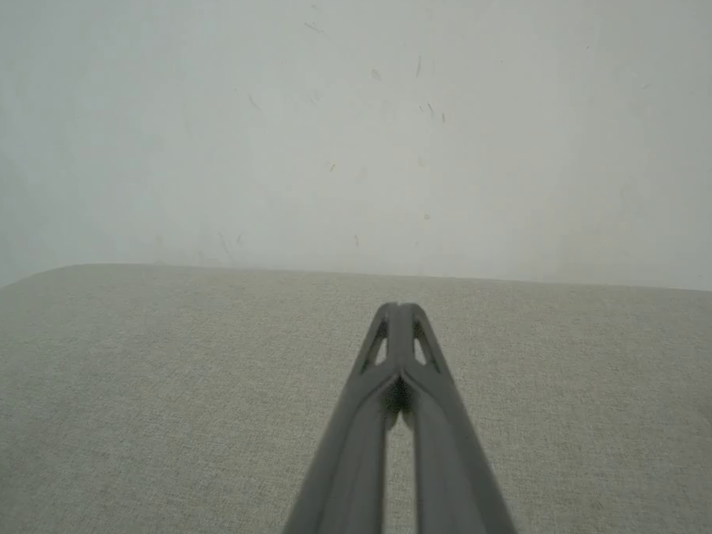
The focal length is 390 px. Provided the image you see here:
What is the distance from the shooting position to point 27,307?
0.522 metres

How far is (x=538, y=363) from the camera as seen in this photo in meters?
0.308

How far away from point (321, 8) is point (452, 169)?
282 mm

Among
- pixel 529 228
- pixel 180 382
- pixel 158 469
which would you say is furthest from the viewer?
pixel 529 228

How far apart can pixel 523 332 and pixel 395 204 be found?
33.9 centimetres

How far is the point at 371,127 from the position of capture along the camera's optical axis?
1.957ft

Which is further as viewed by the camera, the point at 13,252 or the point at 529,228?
the point at 13,252

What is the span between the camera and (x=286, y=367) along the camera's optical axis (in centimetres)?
33.7

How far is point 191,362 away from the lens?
35.9cm

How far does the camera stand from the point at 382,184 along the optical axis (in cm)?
62.7

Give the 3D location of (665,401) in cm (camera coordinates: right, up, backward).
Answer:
(23.4, -10.2, -25.6)

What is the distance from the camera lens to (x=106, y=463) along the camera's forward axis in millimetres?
271

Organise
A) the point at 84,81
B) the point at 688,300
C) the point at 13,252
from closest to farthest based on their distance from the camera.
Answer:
the point at 688,300 → the point at 84,81 → the point at 13,252

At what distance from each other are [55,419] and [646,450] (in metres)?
0.436

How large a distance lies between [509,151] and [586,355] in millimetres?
342

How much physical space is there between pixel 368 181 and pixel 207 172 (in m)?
0.289

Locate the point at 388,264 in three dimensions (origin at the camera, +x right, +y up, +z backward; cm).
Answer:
(5.7, 0.7, -68.1)

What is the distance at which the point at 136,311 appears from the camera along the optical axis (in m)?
0.469

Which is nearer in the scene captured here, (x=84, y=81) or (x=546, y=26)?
(x=546, y=26)

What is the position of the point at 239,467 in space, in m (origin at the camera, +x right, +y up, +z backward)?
(-0.076, -0.131, -0.252)

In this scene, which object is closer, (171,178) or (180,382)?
(180,382)

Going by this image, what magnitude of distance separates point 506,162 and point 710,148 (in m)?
0.273

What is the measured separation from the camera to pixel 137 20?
0.642m
